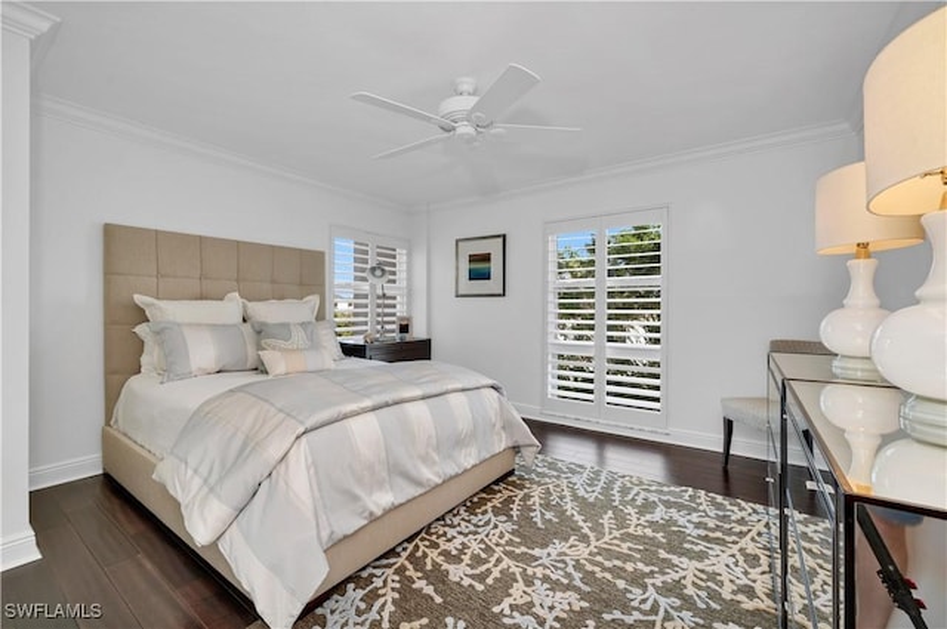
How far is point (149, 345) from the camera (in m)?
2.920
